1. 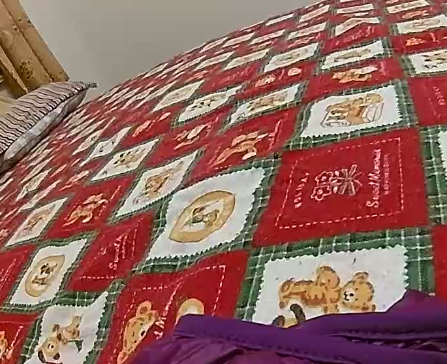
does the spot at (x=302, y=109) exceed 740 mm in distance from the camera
no

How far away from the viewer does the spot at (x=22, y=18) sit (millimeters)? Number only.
1598

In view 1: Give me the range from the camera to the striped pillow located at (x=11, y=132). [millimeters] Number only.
1143

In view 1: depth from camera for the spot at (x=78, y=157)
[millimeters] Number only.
657

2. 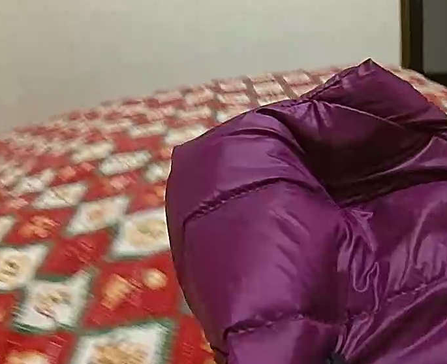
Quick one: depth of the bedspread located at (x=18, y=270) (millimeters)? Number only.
434

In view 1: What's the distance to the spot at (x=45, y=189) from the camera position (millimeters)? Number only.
603

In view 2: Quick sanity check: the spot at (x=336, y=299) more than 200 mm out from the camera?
no

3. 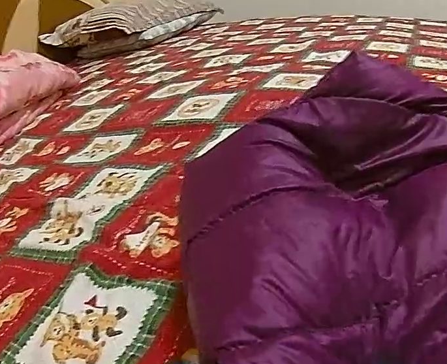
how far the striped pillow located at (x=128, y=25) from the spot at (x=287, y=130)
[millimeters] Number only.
1087

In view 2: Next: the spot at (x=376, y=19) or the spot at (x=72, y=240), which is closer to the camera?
spot at (x=72, y=240)

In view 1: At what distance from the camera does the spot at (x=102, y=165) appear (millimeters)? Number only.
530

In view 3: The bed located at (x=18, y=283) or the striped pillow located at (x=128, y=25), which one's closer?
bed

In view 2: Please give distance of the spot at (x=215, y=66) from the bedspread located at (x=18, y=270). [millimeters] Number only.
1777

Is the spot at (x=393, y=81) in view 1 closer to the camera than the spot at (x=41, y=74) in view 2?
yes

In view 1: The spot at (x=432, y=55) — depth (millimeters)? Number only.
355

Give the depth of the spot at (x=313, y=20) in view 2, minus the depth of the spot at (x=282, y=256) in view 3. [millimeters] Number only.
1906

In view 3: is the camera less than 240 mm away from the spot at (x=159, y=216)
no

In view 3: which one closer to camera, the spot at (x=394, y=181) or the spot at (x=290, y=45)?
spot at (x=394, y=181)

